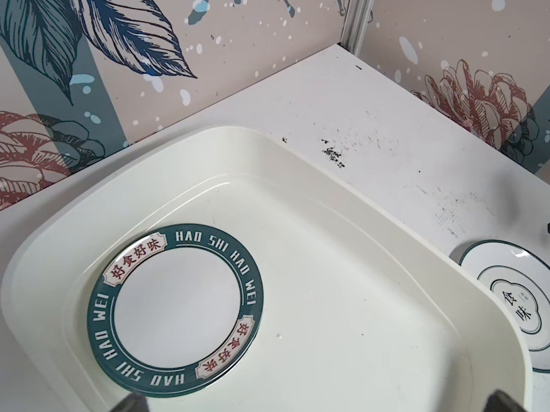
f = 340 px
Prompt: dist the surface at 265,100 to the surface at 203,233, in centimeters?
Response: 30.7 cm

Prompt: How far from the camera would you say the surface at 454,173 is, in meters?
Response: 0.586 m

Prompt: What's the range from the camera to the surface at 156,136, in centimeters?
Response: 57.1 cm

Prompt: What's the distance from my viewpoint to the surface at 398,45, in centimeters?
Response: 75.7 cm

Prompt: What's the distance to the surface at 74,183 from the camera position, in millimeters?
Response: 502 mm

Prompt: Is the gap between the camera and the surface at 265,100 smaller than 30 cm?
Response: No

